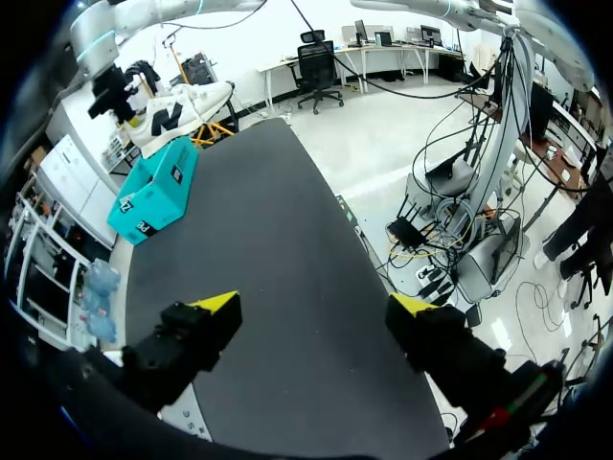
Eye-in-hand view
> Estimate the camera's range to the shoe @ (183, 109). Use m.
I'd say 0.322 meters.
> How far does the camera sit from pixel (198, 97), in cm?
Looks like 32.2 centimeters.
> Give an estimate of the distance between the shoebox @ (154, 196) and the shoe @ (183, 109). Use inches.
Somewhere around 10.3 inches.
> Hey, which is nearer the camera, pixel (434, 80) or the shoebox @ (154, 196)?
That would be the shoebox @ (154, 196).
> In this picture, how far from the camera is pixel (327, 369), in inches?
About 9.8 inches.
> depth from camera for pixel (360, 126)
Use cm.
Depth: 196.8 centimeters.
